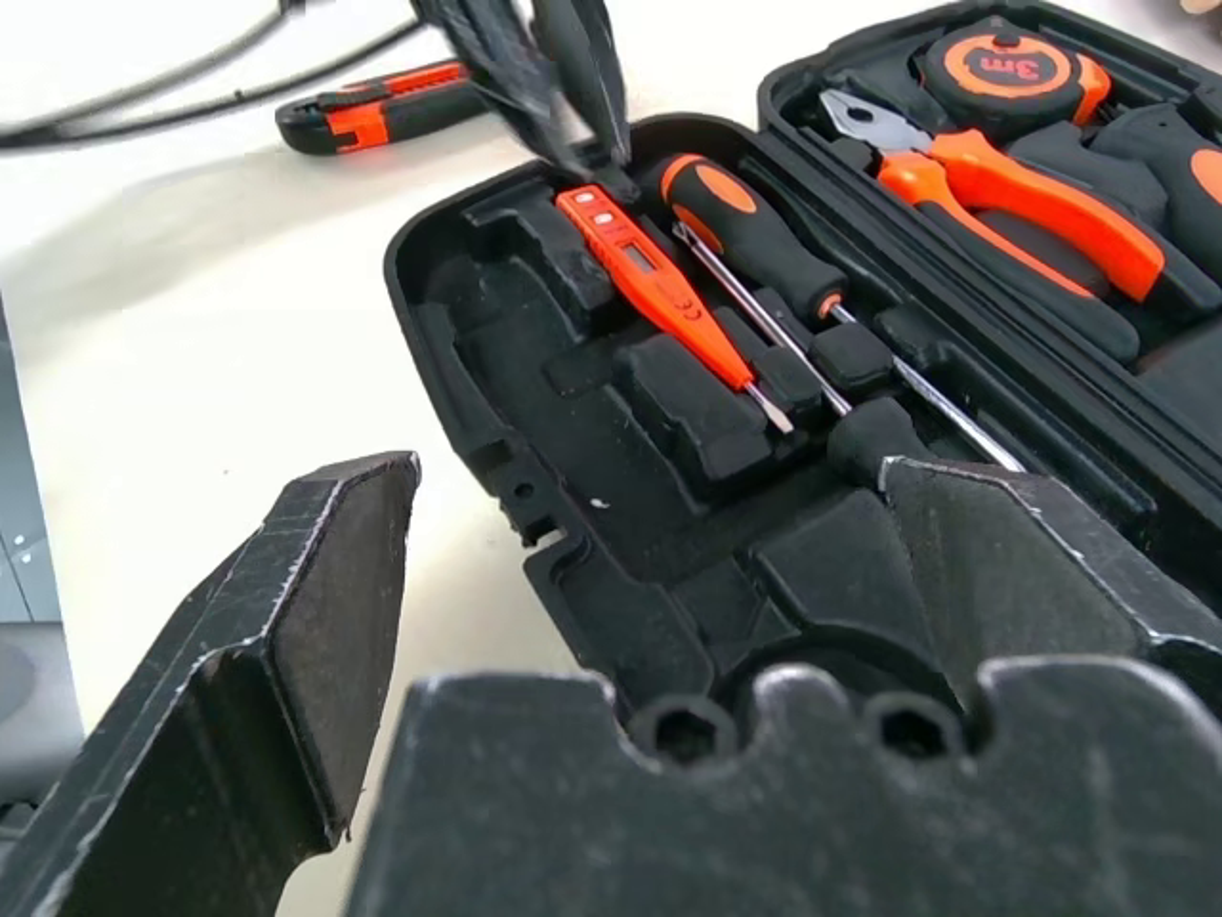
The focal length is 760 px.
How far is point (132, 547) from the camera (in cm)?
22.6
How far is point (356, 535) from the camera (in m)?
0.080
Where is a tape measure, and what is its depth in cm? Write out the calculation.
Pixel: (999, 77)
Endpoints: (930, 49), (1087, 120)
Apparent span = √((1087 - 930)² + (120 - 49)²) = 172 px
True span ≈ 6.3 cm
Depth = focal length · true span / apparent span = 760 · 6.3 / 172 = 27.8 cm
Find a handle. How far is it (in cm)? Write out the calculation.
Pixel: (722, 211)
Endpoints: (727, 261), (774, 211)
Apparent span = √((774 - 727)² + (261 - 211)²) = 69 px
True span ≈ 2.2 cm
Depth = focal length · true span / apparent span = 760 · 2.2 / 69 = 24.2 cm
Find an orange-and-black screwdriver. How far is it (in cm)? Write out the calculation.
Pixel: (652, 281)
Endpoints: (659, 327), (695, 293)
Apparent span = √((695 - 659)² + (327 - 293)²) = 50 px
True span ≈ 1.5 cm
Depth = focal length · true span / apparent span = 760 · 1.5 / 50 = 22.8 cm
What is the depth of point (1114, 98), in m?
0.278
